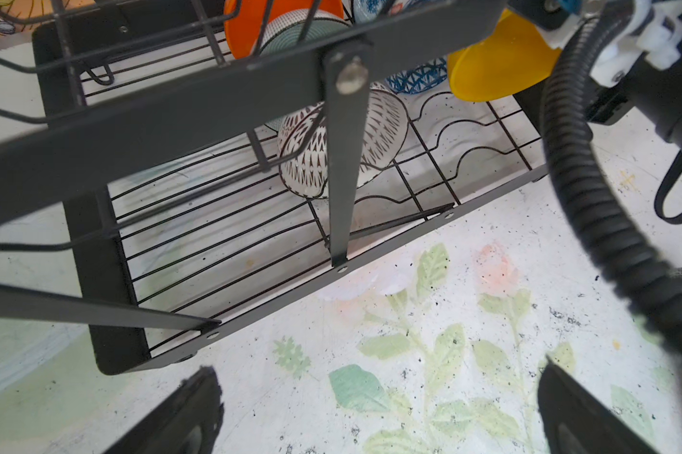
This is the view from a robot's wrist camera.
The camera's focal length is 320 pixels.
is the dish rack near <198, 247> left of the jaws
Yes or no? Yes
In gripper-forward terms, how far away is the dish rack near <198, 247> from the tips? 18.2 cm
